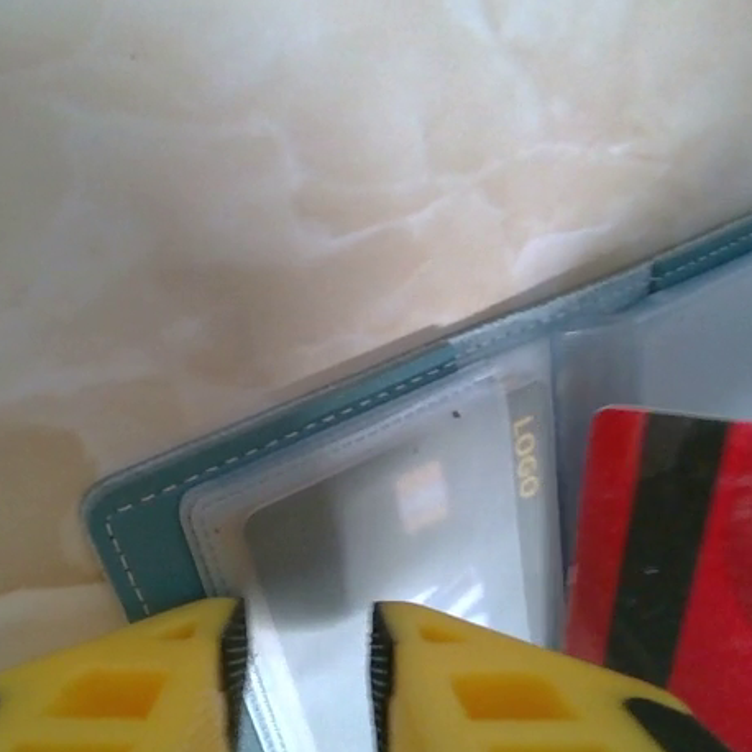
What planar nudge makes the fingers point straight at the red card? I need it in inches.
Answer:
right 2.2 inches; up 0.3 inches
